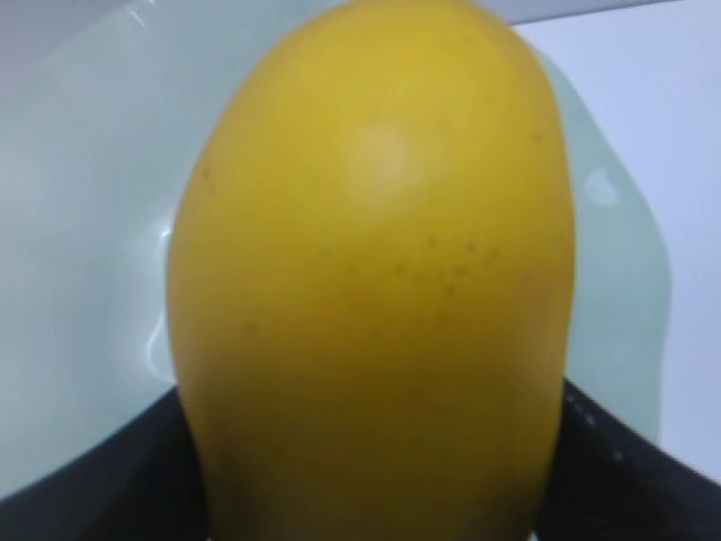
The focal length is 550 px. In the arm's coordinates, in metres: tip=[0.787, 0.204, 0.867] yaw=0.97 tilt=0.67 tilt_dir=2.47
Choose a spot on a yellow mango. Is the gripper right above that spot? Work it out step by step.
Yellow mango: pixel (371, 259)
Going straight down, the gripper lands at: (373, 414)
Gap right in the image ≈ -0.005 m
Gap up in the image ≈ 0.018 m
Image right, in the arm's axes = (cos(yaw), sin(yaw)) = (cos(0.97), sin(0.97)) = (0.565, 0.825)
Image up, in the arm's axes = (-sin(yaw), cos(yaw)) = (-0.825, 0.565)
Move = gap right × image right + gap up × image up = -0.005 × (0.565, 0.825) + 0.018 × (-0.825, 0.565) = (-0.018, 0.006) m
Target = tip + move = (0.787, 0.204) + (-0.018, 0.006) = (0.769, 0.210) m
Length of the move = √((-0.018)² + 0.006²) = 0.019 m
Lined up (within 0.02 m)? 0.019 < 0.02, so yes
